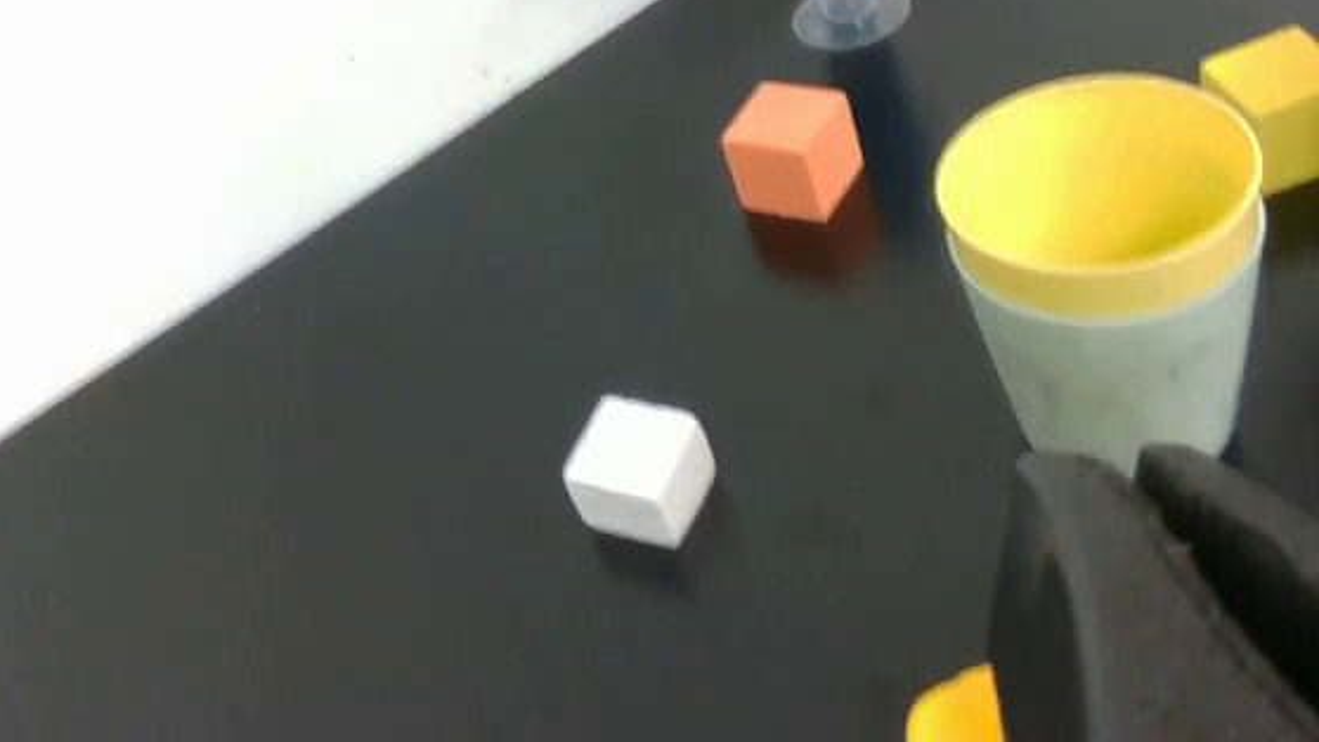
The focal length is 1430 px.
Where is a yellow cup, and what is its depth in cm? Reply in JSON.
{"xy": [1100, 197], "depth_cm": 40.0}
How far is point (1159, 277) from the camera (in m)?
0.339
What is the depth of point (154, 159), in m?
0.591
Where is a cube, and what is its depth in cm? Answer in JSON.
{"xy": [639, 476], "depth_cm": 43.6}
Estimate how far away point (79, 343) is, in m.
0.608
